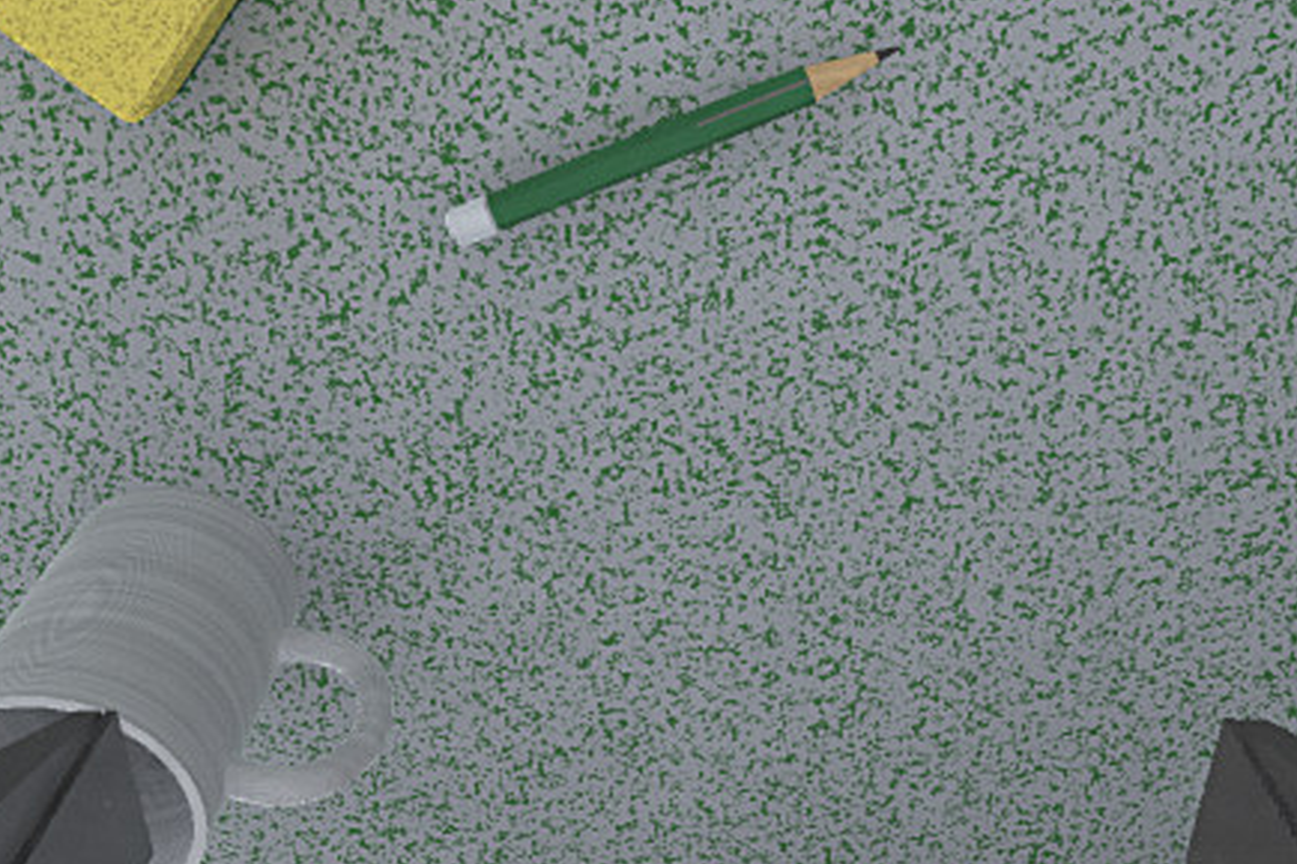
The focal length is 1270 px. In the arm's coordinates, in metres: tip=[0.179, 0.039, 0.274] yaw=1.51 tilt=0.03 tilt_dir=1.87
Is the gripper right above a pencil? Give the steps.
Pencil: at (655, 147)
Going straight down, the gripper lands at: (639, 162)
Error right in the picture ~ 0.004 m
Error up in the picture ~ 0.003 m
Picture right, in the arm's axes = (cos(yaw), sin(yaw)) = (cos(1.51), sin(1.51)) = (0.061, 0.998)
Picture up, in the arm's axes = (-sin(yaw), cos(yaw)) = (-0.998, 0.061)
Move = error right * picture right + error up * picture up = 0.004 * (0.061, 0.998) + 0.003 * (-0.998, 0.061) = (-0.003, 0.004) m
Target = tip + move = (0.179, 0.039) + (-0.003, 0.004) = (0.176, 0.043) m
Distance to move = sqrt((-0.003)**2 + 0.004**2) = 0.005 m
Lined up (within 0.02 m)? 0.005 < 0.02, so yes
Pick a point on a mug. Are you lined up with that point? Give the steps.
Mug: at (171, 659)
Going straight down, the gripper lands at: (639, 162)
Error right in the picture ~ -0.117 m
Error up in the picture ~ -0.105 m
Picture right, in the arm's axes = (cos(yaw), sin(yaw)) = (cos(1.51), sin(1.51)) = (0.061, 0.998)
Picture up, in the arm's axes = (-sin(yaw), cos(yaw)) = (-0.998, 0.061)
Move = error right * picture right + error up * picture up = -0.117 * (0.061, 0.998) + (-0.105) * (-0.998, 0.061) = (0.098, -0.123) m
Target = tip + move = (0.179, 0.039) + (0.098, -0.123) = (0.277, -0.084) m
Distance to move = sqrt(0.098**2 + (-0.123)**2) = 0.157 m
Lined up (within 0.02 m)? 0.157 >= 0.02, so no
